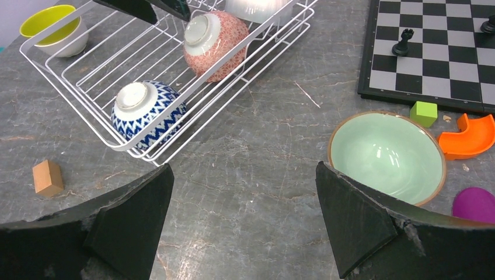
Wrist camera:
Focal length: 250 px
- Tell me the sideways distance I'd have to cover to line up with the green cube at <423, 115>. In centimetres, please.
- 24.0 cm to the right
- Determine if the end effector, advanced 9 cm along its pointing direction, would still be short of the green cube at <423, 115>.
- yep
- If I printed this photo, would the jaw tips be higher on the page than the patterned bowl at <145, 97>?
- nope
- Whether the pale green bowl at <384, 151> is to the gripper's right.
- yep
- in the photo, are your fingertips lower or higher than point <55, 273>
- higher
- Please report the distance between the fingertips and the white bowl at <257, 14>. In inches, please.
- about 12.6 in
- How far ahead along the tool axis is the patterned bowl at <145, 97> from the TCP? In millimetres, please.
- about 185 mm
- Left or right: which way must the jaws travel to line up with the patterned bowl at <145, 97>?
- left
